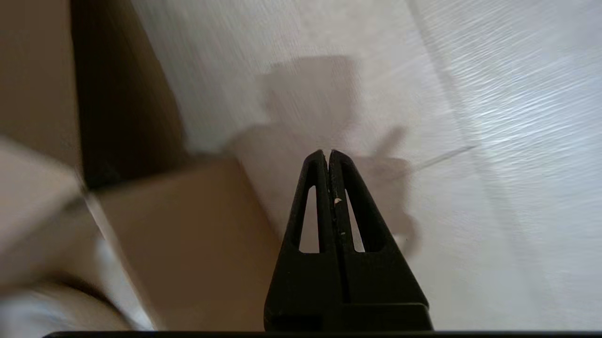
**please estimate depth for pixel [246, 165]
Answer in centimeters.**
22.2 centimeters

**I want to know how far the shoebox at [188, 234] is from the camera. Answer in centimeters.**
16.8 centimeters

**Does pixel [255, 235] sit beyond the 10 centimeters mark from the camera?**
Yep

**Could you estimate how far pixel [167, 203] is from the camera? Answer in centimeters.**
16.1 centimeters

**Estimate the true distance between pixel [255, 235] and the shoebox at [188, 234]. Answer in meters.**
0.054 meters

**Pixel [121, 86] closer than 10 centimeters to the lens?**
Nope

